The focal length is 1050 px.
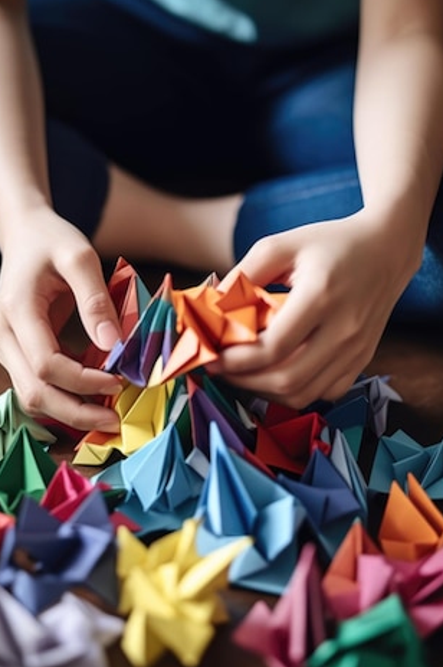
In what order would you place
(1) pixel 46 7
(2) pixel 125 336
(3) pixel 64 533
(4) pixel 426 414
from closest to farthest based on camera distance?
(3) pixel 64 533
(2) pixel 125 336
(4) pixel 426 414
(1) pixel 46 7

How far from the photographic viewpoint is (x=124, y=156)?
1.32 m

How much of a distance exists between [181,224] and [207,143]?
8.6 inches

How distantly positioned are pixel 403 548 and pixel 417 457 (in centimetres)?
12

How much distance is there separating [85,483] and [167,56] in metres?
0.68

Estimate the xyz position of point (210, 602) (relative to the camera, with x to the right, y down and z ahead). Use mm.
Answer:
(-7, 163, 642)

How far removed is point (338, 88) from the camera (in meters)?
1.15

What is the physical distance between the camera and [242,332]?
0.71m

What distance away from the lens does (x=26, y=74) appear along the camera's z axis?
3.37 feet

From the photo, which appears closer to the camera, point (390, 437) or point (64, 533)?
point (64, 533)

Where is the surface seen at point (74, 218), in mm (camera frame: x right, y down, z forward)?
(-160, -125, 1130)

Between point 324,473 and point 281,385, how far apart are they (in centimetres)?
7

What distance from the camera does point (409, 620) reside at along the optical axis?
0.61 metres

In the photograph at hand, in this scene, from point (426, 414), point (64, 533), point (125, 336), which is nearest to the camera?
point (64, 533)

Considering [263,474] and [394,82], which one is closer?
[263,474]

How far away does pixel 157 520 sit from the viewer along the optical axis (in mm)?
739

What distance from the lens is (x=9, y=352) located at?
2.66 feet

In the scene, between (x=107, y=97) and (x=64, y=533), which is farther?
(x=107, y=97)

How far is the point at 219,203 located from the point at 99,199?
0.43 feet

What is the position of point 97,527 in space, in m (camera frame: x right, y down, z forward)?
(-0.08, 0.13, 0.68)

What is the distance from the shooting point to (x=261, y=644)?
615mm

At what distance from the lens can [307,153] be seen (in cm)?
116

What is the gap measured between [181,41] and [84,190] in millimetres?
254
